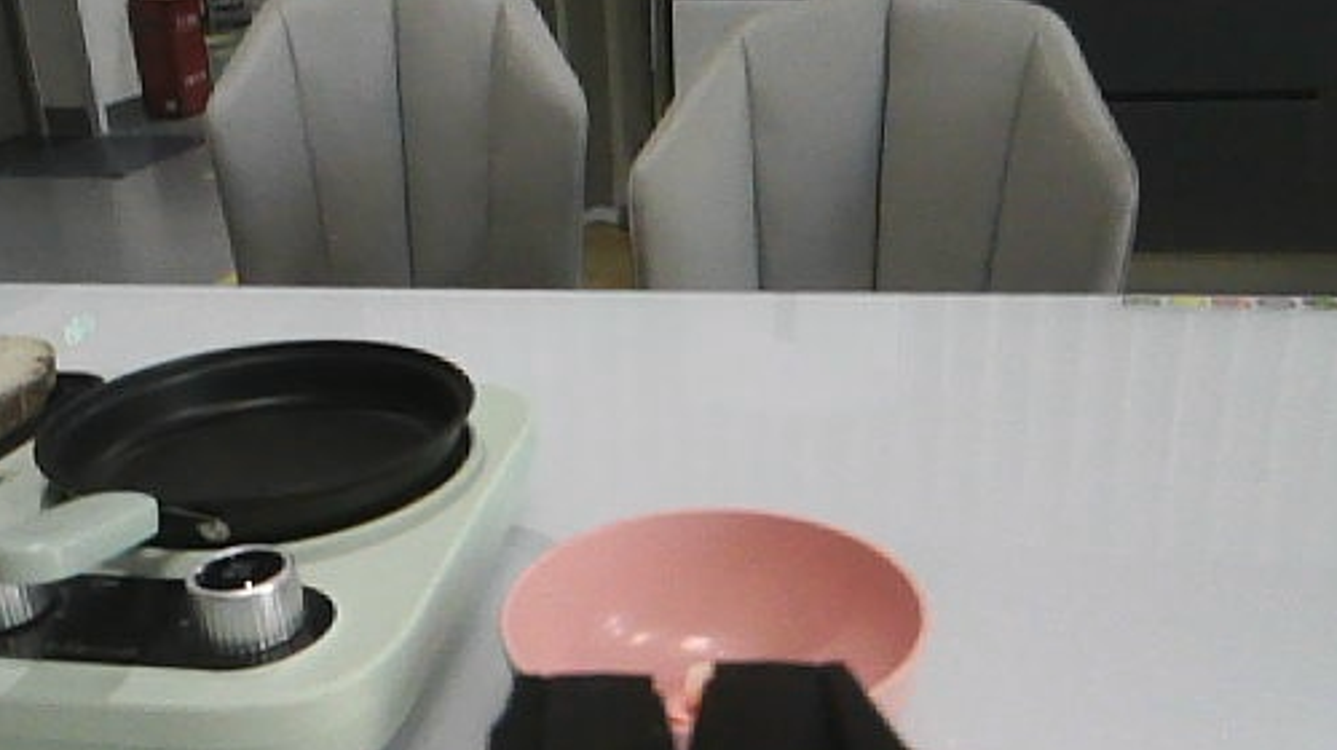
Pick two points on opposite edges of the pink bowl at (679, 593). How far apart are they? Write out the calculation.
Real size ≈ 13.1 cm
Edges: (507, 647), (919, 594)
Size in pixels = sqrt((919 - 507)^2 + (647 - 594)^2) = 415 px
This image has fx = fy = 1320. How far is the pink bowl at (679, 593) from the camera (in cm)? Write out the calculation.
Distance from the camera = focal length * real size / size in pixels = 1320 * 13.1 / 415 = 41.7 cm
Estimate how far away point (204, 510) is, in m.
0.445
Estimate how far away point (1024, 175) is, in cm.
124.8
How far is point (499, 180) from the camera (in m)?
1.770
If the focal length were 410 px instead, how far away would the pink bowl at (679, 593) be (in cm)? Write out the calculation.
Distance from the camera = focal length * real size / size in pixels = 410 * 13.1 / 415 = 12.9 cm
